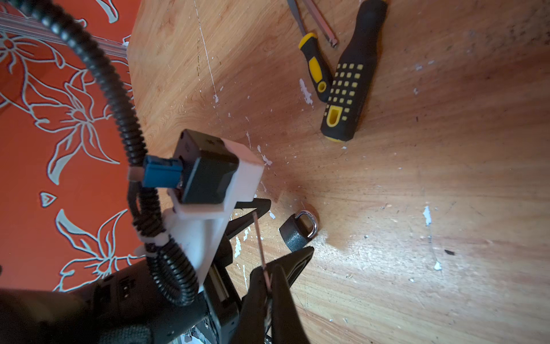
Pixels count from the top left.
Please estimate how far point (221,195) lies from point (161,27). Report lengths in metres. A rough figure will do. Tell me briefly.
It comes to 0.52 m.
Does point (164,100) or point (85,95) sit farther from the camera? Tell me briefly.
point (85,95)
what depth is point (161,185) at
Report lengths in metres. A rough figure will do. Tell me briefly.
0.10 m from the camera.
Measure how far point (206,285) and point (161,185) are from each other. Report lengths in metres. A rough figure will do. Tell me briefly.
Around 0.08 m, point to point.
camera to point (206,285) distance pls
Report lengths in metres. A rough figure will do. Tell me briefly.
That's 0.13 m.
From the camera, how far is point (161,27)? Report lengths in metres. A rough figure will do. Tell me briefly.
It's 0.45 m away.
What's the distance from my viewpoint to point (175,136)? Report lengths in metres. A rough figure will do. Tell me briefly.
I'd estimate 0.46 m.
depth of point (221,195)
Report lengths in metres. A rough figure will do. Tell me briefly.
0.11 m.
